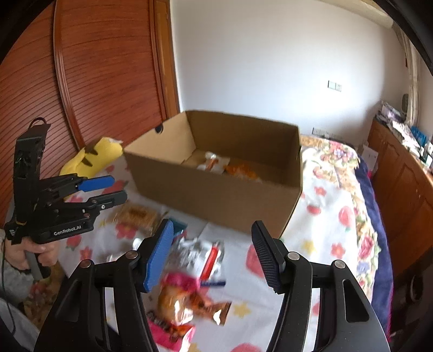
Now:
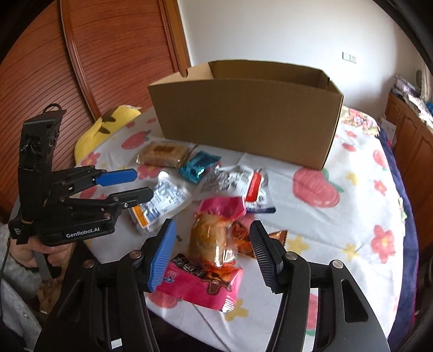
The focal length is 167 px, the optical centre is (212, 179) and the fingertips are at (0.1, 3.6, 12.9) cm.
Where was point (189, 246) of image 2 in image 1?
[157, 307]
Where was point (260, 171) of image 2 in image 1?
[218, 246]
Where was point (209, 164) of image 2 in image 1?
[176, 233]
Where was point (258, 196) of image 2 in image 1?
[212, 271]
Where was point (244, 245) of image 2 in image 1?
[197, 311]
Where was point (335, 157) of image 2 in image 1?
[295, 224]
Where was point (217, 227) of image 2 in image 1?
[177, 297]
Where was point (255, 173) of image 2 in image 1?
[213, 249]
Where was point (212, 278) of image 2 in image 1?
[172, 332]
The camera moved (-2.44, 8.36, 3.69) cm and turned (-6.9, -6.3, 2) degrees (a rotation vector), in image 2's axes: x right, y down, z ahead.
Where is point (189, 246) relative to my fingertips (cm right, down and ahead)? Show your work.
In image 1: (157, 307)
Lens distortion: too large to triangulate
Depth by eye ≈ 14.4 cm
Right of the camera ≈ -2.1 cm
Down from the camera ≈ 6.1 cm
Offset = (right, down, depth) - fingertips = (-2.1, 6.1, 14.4) - (0.1, 3.6, 12.9) = (-2.2, 2.5, 1.5) cm
Would the fingertips close on that exact spot? no
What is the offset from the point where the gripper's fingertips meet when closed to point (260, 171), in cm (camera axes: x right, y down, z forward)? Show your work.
In image 1: (218, 246)
Lens distortion: small
Without the rotation = (218, 246) rotated by (6.9, 6.3, -2) degrees = (238, 224)
Parallax in y = 224 - 171 = 53 px
Pixels from centre = 224 - 179 = 45 px
Depth = (focal length * move down - pixels from centre * move ahead) / parallax = (167 * 8.36 - 45 * 3.69) / 53 = (1396.12 - 166.05) / 53 = 1230.07 / 53 = 23.2 cm
Right of the camera ≈ 6.9 cm
Down from the camera ≈ -1.1 cm
Offset = (right, down, depth) - fingertips = (6.9, -1.1, 23.2) - (0.1, 3.6, 12.9) = (6.8, -4.7, 10.3) cm
Would the fingertips close on that exact spot? no
